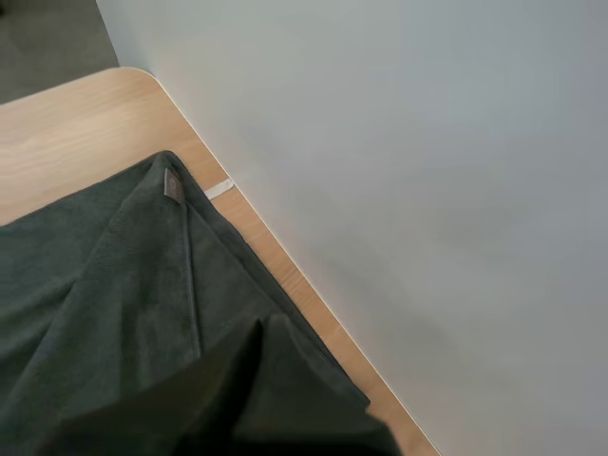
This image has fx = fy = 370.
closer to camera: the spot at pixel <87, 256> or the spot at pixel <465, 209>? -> The spot at pixel <465, 209>.
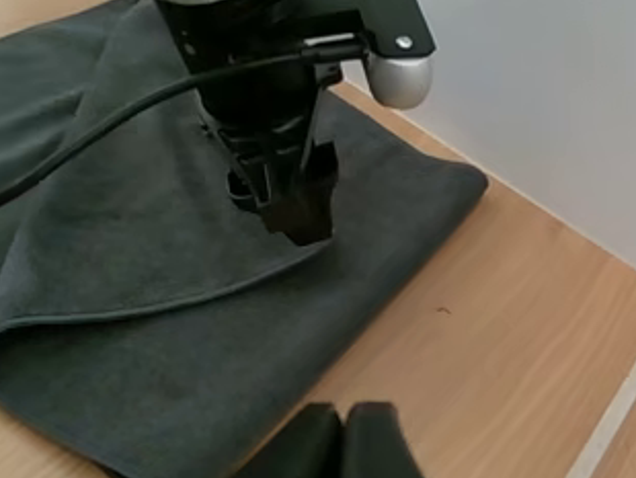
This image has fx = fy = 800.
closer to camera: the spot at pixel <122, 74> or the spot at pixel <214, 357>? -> The spot at pixel <214, 357>.
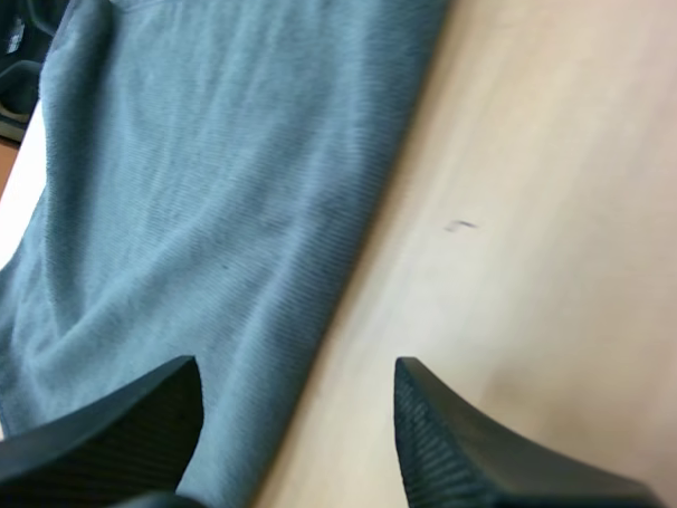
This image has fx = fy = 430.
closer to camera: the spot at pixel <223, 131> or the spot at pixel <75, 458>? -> The spot at pixel <75, 458>.
